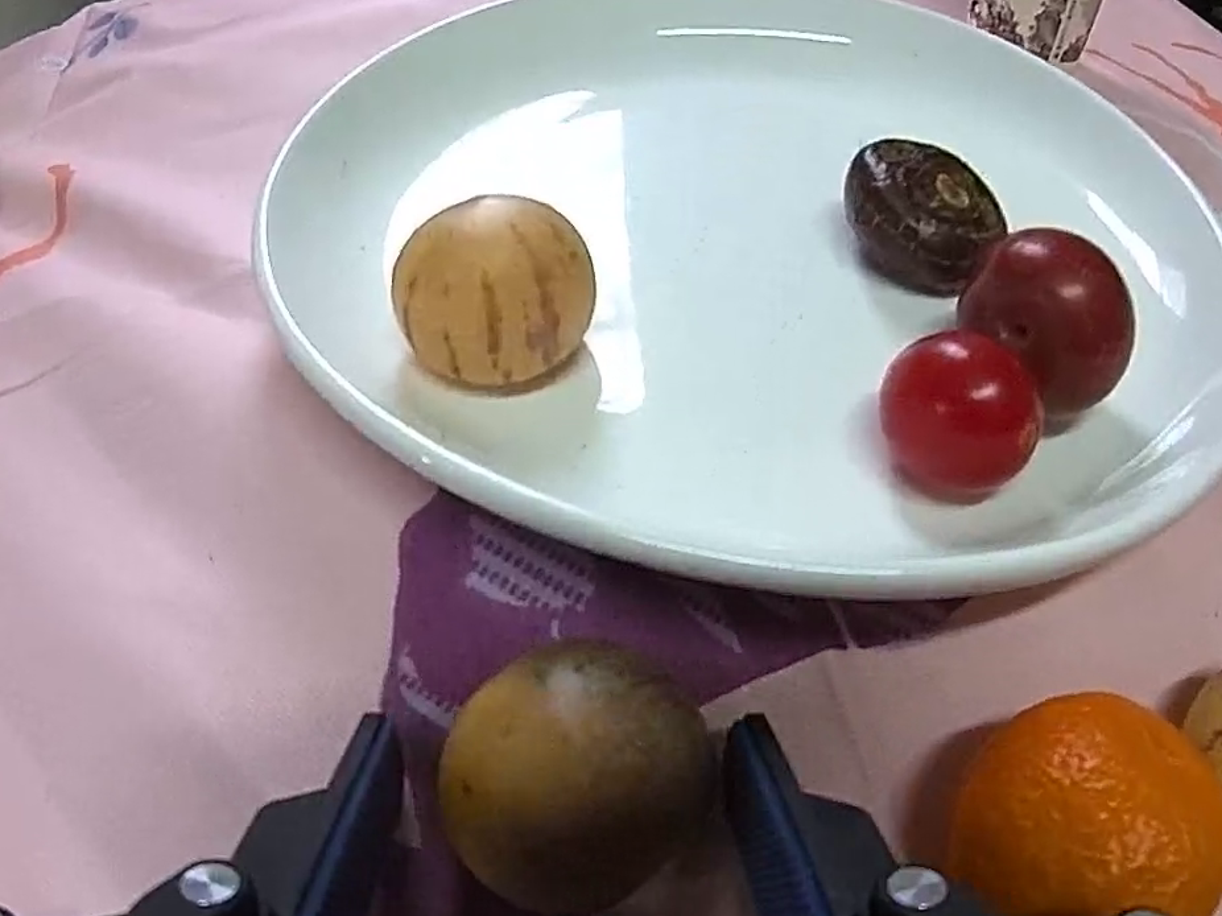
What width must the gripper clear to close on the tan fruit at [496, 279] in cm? Roughly 4.0 cm
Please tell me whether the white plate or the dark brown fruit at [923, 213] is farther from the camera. The white plate
